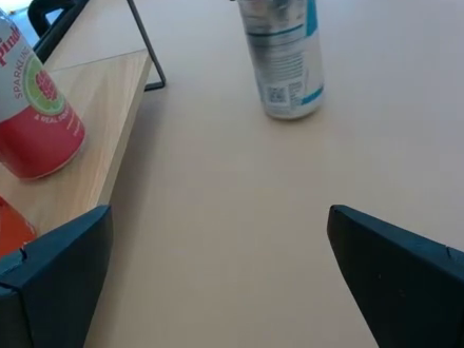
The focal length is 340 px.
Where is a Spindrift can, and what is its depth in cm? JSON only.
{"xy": [276, 5], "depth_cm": 23.2}
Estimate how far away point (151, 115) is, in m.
0.363
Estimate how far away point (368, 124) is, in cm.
26.6
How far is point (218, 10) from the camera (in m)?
0.493
